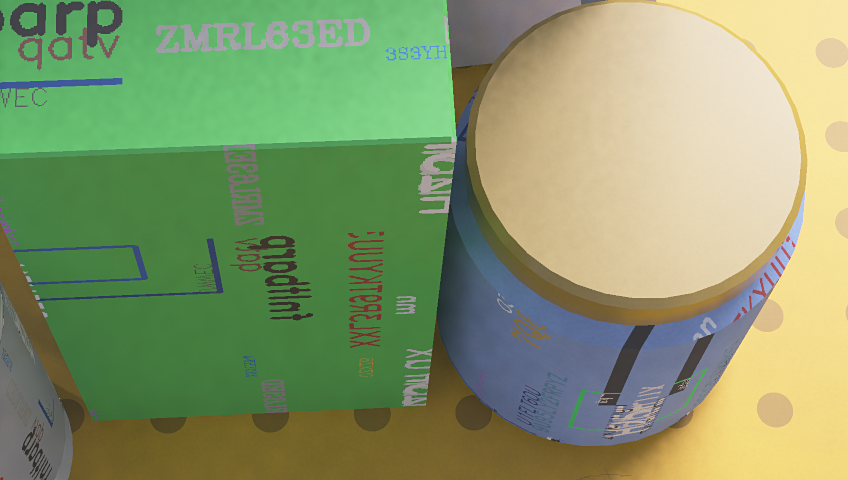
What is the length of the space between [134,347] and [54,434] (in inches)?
1.64

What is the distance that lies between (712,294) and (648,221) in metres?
0.023

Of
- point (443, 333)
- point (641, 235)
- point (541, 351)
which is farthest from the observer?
point (443, 333)

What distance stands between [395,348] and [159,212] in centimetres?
10.8

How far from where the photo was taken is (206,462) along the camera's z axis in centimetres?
51.2

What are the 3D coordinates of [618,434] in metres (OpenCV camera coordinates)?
(0.054, 0.054, 0.502)

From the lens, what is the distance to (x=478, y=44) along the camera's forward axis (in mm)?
547

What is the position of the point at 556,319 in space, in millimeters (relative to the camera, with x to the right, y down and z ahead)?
(32, 19, 433)

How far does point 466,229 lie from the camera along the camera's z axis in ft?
1.450

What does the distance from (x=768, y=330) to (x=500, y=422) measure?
8.4 centimetres

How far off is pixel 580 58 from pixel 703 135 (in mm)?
35

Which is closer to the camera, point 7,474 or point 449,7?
point 7,474

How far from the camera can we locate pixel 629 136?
1.419ft

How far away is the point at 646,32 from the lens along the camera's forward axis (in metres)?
0.443

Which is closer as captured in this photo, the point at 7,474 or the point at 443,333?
the point at 7,474

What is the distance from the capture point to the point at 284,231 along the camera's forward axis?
0.394 metres

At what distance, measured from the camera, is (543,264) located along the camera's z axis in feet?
1.376

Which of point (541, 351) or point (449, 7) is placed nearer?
point (541, 351)

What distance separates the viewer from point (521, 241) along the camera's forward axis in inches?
16.59

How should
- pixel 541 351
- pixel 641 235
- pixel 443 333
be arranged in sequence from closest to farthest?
1. pixel 641 235
2. pixel 541 351
3. pixel 443 333

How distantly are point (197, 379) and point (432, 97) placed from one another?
0.508 ft

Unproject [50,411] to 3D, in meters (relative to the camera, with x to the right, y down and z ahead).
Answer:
(-0.097, 0.045, 0.473)

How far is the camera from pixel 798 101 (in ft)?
1.842
